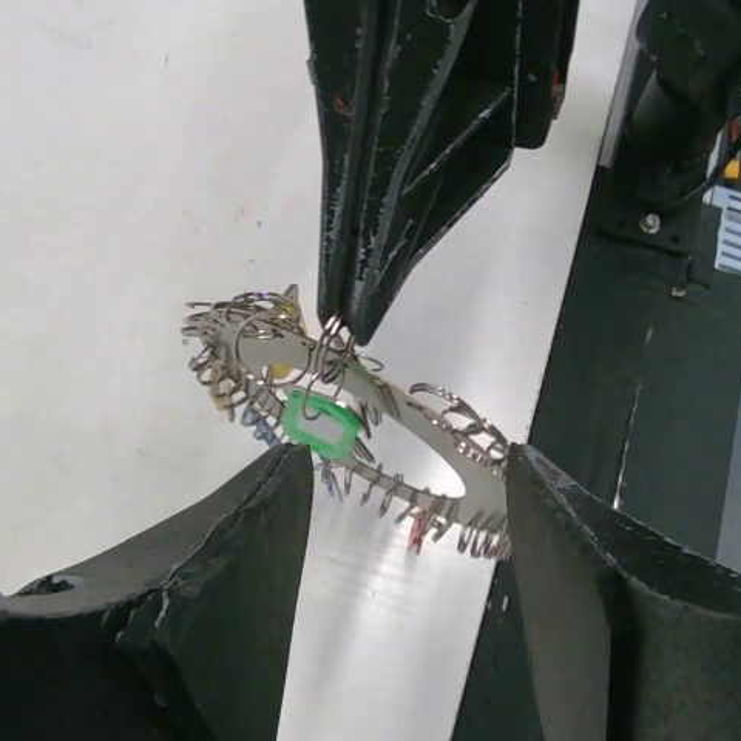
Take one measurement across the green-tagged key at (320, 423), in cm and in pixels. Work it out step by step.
Actual size ≈ 2.3 cm
Opposite edges: (286, 405), (352, 441)
Size in pixels = √((352 - 286)² + (441 - 405)²) = 75 px
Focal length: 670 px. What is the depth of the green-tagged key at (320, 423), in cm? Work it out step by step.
Depth = focal length · actual size / size in pixels = 670 · 2.3 / 75 = 20.5 cm
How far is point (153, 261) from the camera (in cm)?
46.2
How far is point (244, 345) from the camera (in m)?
0.20
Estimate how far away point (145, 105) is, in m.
0.51
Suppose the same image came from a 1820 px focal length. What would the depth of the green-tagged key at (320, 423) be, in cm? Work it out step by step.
Depth = focal length · actual size / size in pixels = 1820 · 2.3 / 75 = 55.8 cm
